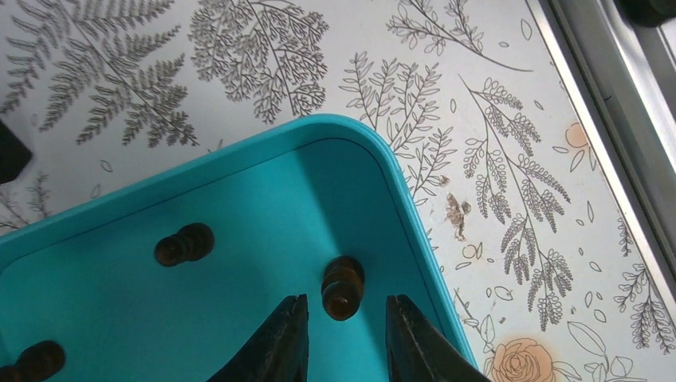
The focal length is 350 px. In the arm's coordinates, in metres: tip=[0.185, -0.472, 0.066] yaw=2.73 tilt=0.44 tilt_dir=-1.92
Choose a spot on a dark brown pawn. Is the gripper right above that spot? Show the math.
Dark brown pawn: at (184, 247)
Where the gripper would land: (347, 298)
Gap right in the image ≈ -0.061 m
Gap up in the image ≈ 0.014 m
Image right, in the arm's axes = (cos(yaw), sin(yaw)) = (cos(2.73), sin(2.73)) = (-0.916, 0.400)
Image up, in the arm's axes = (-sin(yaw), cos(yaw)) = (-0.400, -0.916)
Move = gap right · image right + gap up · image up = -0.061 · (-0.916, 0.400) + 0.014 · (-0.400, -0.916) = (0.050, -0.037) m
Target = tip + move = (0.185, -0.472) + (0.050, -0.037) = (0.235, -0.509) m
Length of the move = √(0.050² + (-0.037)²) = 0.062 m
Lined up (within 0.02 m)? 0.062 ≥ 0.02, so no
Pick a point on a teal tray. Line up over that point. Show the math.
Teal tray: at (296, 194)
Where the gripper would land: (347, 298)
Gap right in the image ≈ -0.022 m
Gap up in the image ≈ 0.033 m
Image right, in the arm's axes = (cos(yaw), sin(yaw)) = (cos(2.73), sin(2.73)) = (-0.916, 0.400)
Image up, in the arm's axes = (-sin(yaw), cos(yaw)) = (-0.400, -0.916)
Move = gap right · image right + gap up · image up = -0.022 · (-0.916, 0.400) + 0.033 · (-0.400, -0.916) = (0.007, -0.039) m
Target = tip + move = (0.185, -0.472) + (0.007, -0.039) = (0.192, -0.511) m
Length of the move = √(0.007² + (-0.039)²) = 0.040 m
Lined up to begin with (within 0.02 m)? 0.040 ≥ 0.02, so no
